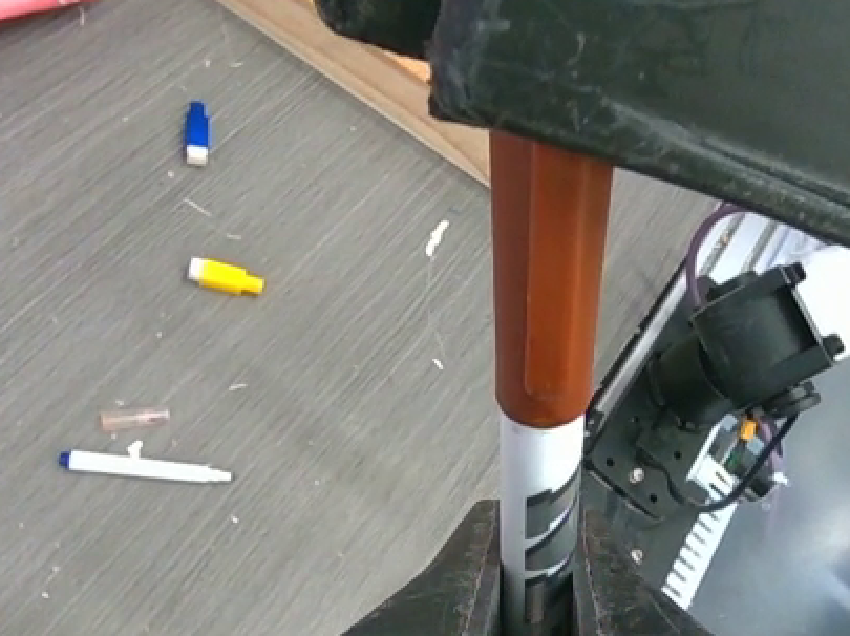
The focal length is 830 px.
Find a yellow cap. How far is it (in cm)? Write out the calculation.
Location: (219, 276)
Edge pixels: (190, 269), (263, 287)
Size in the image = sqrt((263 - 190)**2 + (287 - 269)**2) = 75 px
Actual size ~ 4.1 cm
Depth = focal length * actual size / size in the image = 830 * 4.1 / 75 = 45.4 cm
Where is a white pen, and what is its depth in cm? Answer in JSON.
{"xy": [85, 462], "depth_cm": 41.7}
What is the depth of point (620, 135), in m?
0.067
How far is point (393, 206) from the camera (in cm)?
55.1
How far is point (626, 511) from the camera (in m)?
0.561
